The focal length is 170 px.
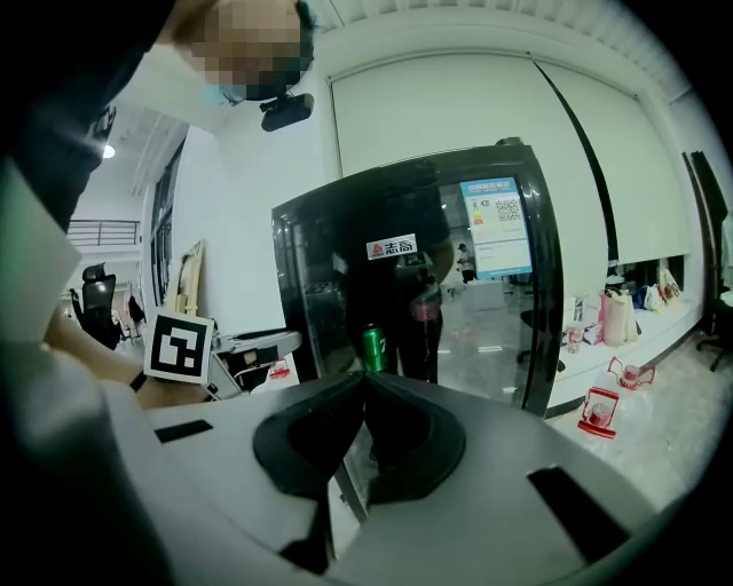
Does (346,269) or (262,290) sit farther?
(262,290)

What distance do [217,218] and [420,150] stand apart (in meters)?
1.63

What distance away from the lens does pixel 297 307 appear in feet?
0.84

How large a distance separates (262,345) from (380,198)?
0.24m

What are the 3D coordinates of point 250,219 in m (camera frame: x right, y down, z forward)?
(-0.814, -0.485, 1.013)

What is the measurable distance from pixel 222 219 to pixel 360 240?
5.127ft

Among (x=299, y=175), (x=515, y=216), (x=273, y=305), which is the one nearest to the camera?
(x=515, y=216)

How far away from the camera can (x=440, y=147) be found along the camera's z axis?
0.78m

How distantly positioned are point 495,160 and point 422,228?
0.12 m

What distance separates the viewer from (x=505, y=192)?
14.5 centimetres

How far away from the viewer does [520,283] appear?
0.16 m

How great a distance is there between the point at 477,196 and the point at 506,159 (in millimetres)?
65

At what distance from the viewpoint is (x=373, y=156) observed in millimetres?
891

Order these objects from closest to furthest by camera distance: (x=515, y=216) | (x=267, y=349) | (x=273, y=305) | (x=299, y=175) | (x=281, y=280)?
(x=515, y=216) < (x=267, y=349) < (x=281, y=280) < (x=299, y=175) < (x=273, y=305)

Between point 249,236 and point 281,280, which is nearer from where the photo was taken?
point 281,280

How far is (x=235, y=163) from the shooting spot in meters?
1.03

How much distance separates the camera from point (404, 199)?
0.614 ft

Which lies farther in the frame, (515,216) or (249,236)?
(249,236)

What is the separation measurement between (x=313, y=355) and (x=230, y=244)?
1343mm

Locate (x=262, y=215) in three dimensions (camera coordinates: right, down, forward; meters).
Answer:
(-0.686, -0.480, 0.978)

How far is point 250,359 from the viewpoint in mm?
187

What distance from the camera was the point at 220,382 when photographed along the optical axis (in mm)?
152

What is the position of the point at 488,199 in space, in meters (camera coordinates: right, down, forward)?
(0.131, -0.097, 0.153)
